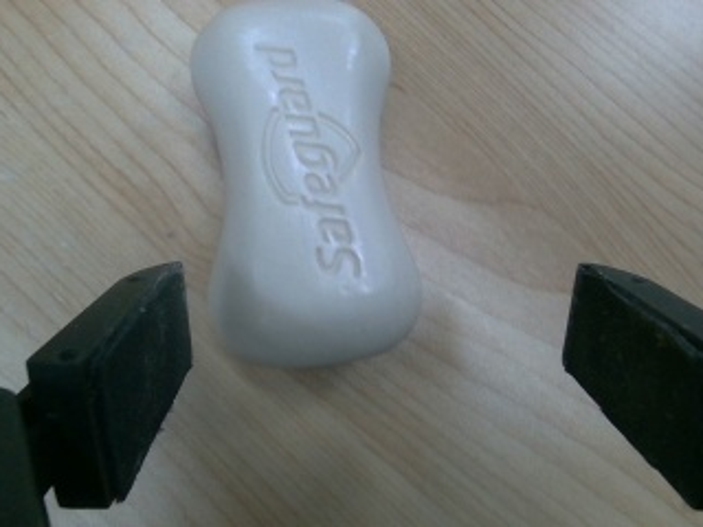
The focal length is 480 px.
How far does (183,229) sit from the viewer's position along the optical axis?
0.13 m

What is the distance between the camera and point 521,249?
0.14m

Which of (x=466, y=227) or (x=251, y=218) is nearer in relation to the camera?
(x=251, y=218)

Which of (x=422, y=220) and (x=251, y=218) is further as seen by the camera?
(x=422, y=220)

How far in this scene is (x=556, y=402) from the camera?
13.6 cm

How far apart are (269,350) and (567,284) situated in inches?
3.53

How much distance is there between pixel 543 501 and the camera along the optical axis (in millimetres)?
131

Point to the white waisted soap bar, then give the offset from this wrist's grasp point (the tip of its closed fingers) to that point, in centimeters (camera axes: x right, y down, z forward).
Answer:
(306,187), offset (-1.6, -2.3, -0.7)

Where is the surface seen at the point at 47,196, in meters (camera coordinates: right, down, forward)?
(-0.084, -0.018, 0.128)

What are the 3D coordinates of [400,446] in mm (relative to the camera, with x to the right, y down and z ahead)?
(13, 50, 129)

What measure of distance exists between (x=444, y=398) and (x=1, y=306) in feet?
0.40

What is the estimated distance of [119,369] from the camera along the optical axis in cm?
6.7

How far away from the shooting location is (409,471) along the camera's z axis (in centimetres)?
12.9

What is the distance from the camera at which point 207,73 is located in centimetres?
11.3

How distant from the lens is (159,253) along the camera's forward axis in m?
0.13

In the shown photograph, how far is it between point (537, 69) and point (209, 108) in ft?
0.33

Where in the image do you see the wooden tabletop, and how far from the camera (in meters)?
(587, 132), 0.149 meters

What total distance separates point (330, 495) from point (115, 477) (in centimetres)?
7.3

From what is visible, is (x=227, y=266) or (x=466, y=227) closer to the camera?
(x=227, y=266)
